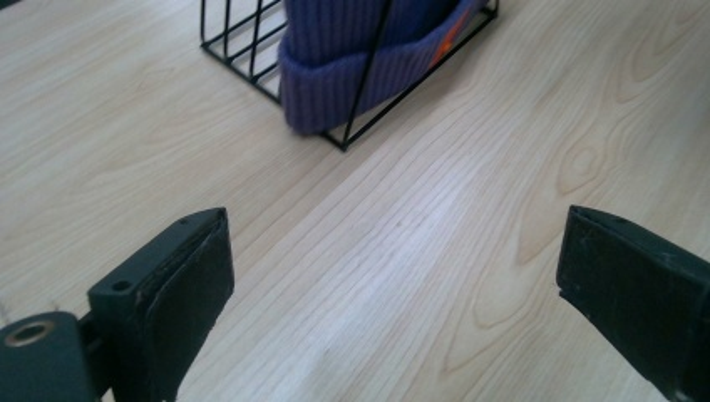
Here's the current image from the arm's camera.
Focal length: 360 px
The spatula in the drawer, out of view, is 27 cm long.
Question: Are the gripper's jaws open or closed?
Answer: Open

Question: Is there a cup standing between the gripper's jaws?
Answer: No, there isn't

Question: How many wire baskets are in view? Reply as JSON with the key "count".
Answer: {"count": 1}

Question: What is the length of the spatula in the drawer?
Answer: 27 cm

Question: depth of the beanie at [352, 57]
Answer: The depth is 7.9 inches.

